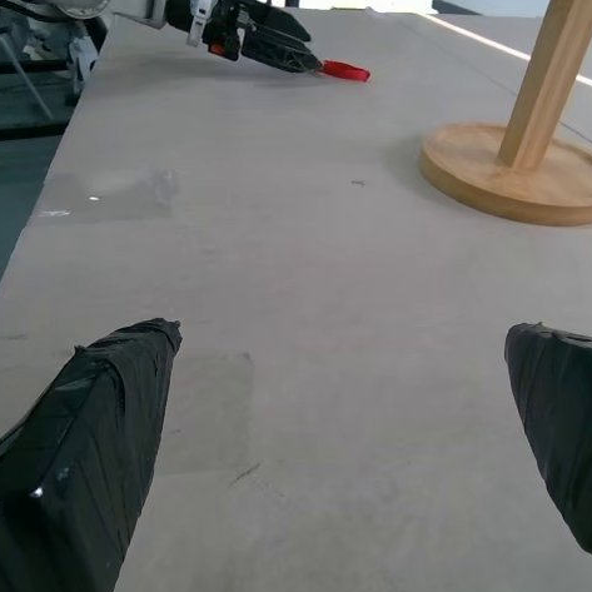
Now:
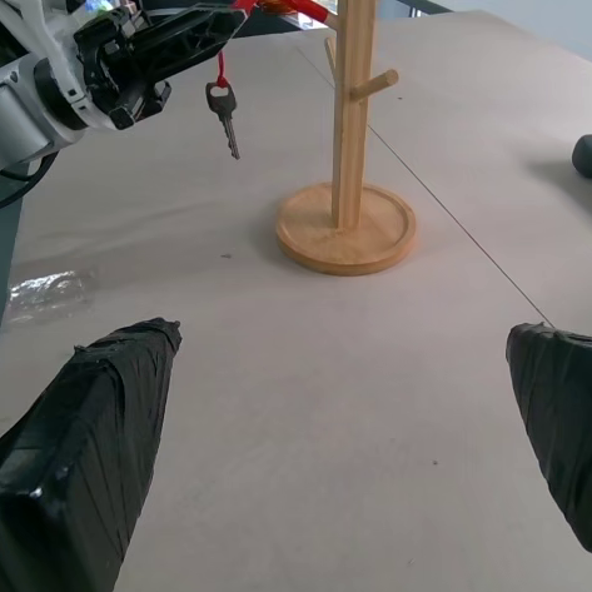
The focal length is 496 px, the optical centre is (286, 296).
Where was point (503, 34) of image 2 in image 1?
out of view
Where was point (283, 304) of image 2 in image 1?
[450, 243]
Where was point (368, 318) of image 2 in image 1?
[585, 275]
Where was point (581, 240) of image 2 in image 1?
out of view
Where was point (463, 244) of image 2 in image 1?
out of view
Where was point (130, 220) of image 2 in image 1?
[220, 133]
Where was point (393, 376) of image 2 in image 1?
out of view
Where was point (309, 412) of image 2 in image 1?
hidden
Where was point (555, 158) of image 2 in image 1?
out of view
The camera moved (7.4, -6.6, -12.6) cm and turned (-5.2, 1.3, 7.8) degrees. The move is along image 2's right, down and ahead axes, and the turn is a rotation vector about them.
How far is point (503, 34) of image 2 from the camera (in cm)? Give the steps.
In image 1: out of view, so can't triangulate
Depth by eye ≈ 79.9 cm
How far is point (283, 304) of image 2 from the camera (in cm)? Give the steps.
In image 1: (450, 243)
Lens distortion: small
Corrected for the turn = (450, 243) rotated by (5.2, -1.3, -7.8) degrees = (428, 176)
Disparity in x = 428 - 283 = 145 px
Pixels from centre = 428 - 286 = 142 px
Depth = (focal length × move right - pixels from centre × move ahead) / disparity = (496 × 7.4 - 142 × (-12.6)) / 145 = (3670.4 - (-1789.2)) / 145 = 5459.6 / 145 = 37.7 cm
